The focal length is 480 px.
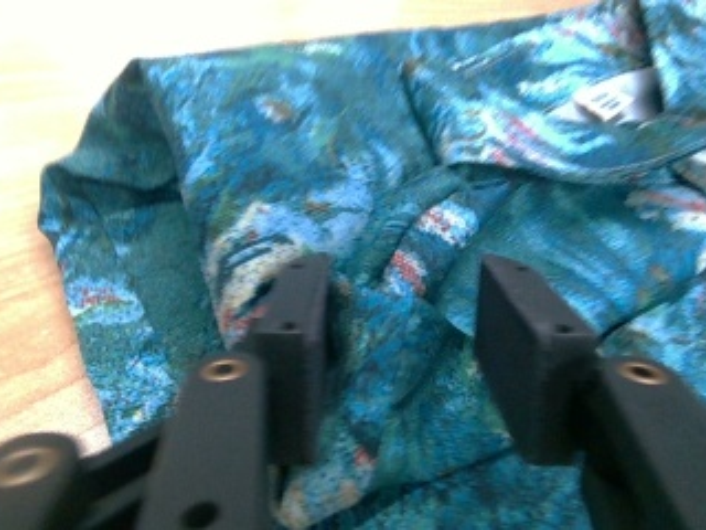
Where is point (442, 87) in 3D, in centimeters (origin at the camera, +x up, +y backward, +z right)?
(5.3, -14.2, 2.7)

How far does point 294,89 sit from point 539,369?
0.306 feet

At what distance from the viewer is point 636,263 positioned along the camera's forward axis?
0.436 feet

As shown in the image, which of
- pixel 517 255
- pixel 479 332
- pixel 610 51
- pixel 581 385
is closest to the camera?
pixel 581 385

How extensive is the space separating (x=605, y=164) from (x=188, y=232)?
0.397ft

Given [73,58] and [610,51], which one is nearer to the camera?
[73,58]

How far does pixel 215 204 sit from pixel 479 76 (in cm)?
10.6

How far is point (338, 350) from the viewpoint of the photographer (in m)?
0.086

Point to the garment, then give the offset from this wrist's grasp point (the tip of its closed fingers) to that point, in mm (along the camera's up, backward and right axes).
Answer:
(314, 144), offset (38, -8, -22)

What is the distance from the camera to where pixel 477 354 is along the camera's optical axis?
0.094m

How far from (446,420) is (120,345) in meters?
0.074

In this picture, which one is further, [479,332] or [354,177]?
[354,177]

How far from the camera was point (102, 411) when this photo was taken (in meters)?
0.101

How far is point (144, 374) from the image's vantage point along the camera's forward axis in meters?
0.106

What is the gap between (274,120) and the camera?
12.0 cm

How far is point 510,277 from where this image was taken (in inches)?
3.44

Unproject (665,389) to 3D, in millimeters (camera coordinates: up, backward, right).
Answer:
(-17, -63, 42)

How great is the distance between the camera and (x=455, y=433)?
0.088 metres
